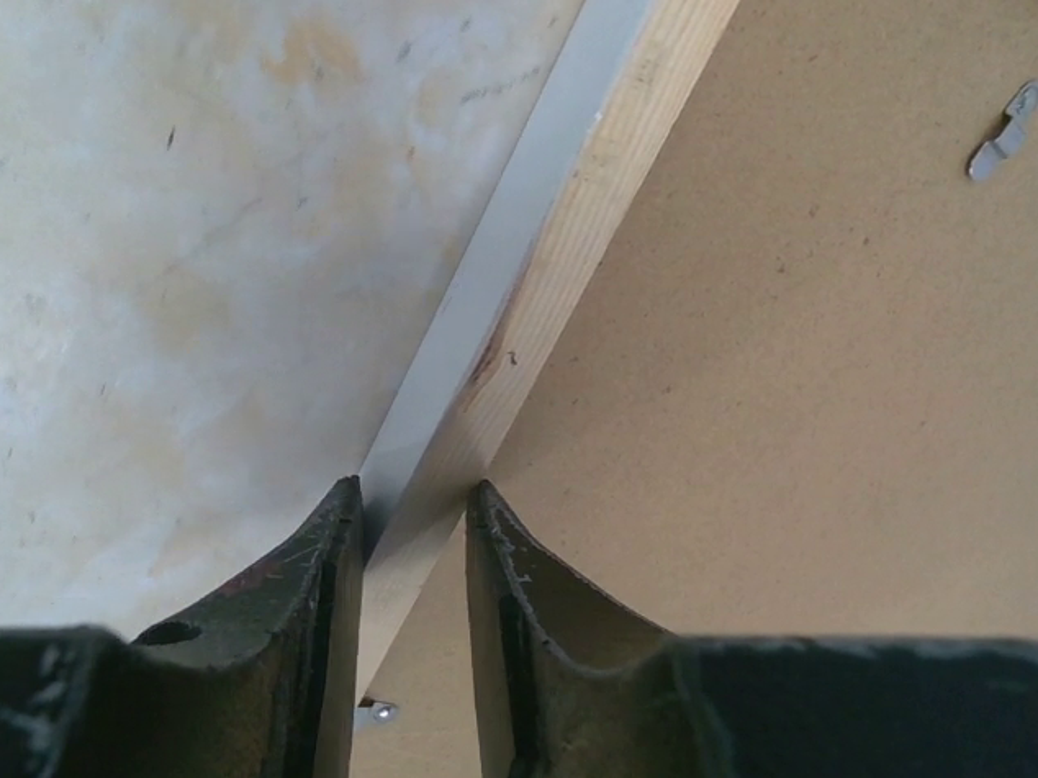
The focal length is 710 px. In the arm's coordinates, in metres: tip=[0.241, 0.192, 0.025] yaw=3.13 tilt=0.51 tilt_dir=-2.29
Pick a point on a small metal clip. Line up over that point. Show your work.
Small metal clip: pixel (1006, 143)
Spot straight below the gripper: (417, 495)
Error right in the picture ≈ 0.142 m
Error up in the picture ≈ 0.066 m
Picture right, in the arm's axes = (cos(yaw), sin(yaw)) = (cos(3.13), sin(3.13)) = (-1.000, 0.012)
Picture up, in the arm's axes = (-sin(yaw), cos(yaw)) = (-0.012, -1.000)
Move = error right * picture right + error up * picture up = 0.142 * (-1.000, 0.012) + 0.066 * (-0.012, -1.000) = (-0.143, -0.064) m
Target = tip + move = (0.241, 0.192) + (-0.143, -0.064) = (0.098, 0.128) m
Distance to move = sqrt((-0.143)^2 + (-0.064)^2) = 0.157 m
Lined up before moving (within 0.02 m)? 0.157 >= 0.02, so no
